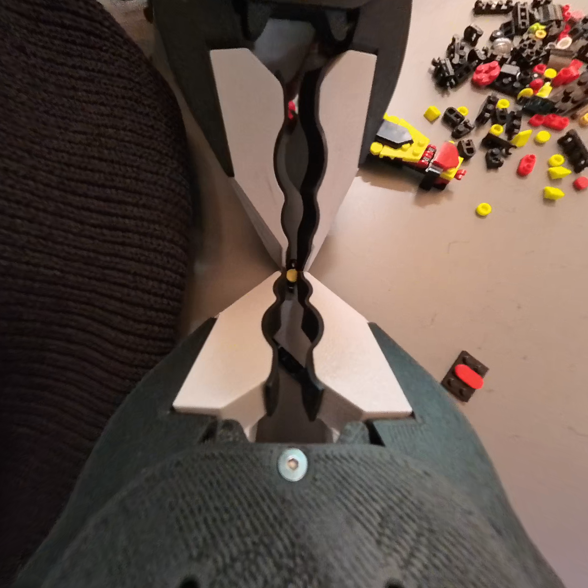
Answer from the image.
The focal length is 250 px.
Prompt: The grey desk located at (445,286) vs the dark knitted fabric located at (79,222), which is nearer the lens?
Response: the dark knitted fabric

Prompt: The red oval tile located at (465,375) vs the spot at pixel (13,265), which is nearer the lens?
Response: the spot at pixel (13,265)

Prompt: The spot at pixel (236,543) vs the spot at pixel (32,65), which is nearer the lens?
Response: the spot at pixel (236,543)

Prompt: Between the dark knitted fabric located at (79,222) and the grey desk located at (445,286), how far is it? [m] Roughly is fine.
Response: 0.20 m

Prompt: For the log: distance between the red oval tile located at (465,375) and the spot at pixel (559,163)? [m] Roughly is fine.
Response: 0.16 m

Prompt: In this image, is the spot at pixel (559,163) over 0.37 m away from the camera?
Response: no

Prompt: Camera-to-spot at pixel (454,149) range? [m] Roughly is fine.
Response: 0.16 m

